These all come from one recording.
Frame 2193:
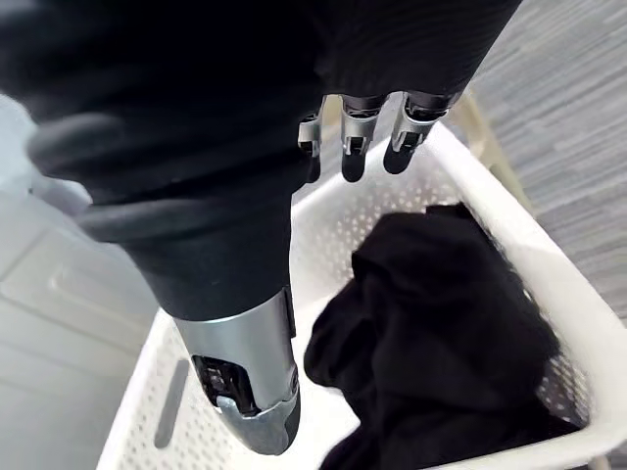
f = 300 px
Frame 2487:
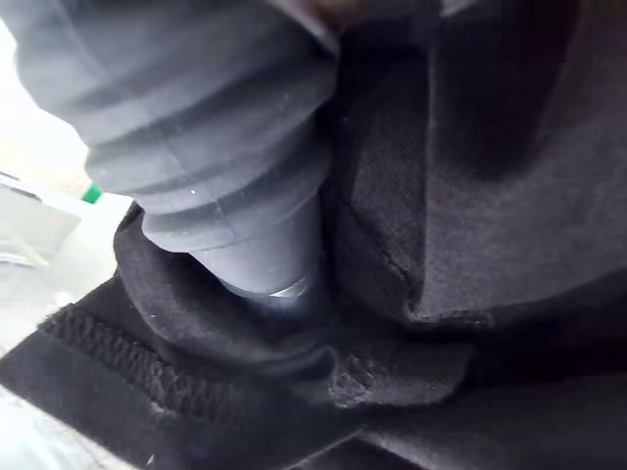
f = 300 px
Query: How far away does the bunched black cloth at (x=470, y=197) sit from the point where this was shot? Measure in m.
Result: roughly 0.075 meters
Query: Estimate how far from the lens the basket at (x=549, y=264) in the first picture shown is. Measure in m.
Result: roughly 0.137 meters
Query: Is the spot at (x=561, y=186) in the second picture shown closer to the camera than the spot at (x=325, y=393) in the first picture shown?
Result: yes
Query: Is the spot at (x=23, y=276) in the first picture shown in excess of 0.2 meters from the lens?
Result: yes
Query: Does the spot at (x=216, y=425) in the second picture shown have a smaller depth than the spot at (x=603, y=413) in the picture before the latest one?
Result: yes
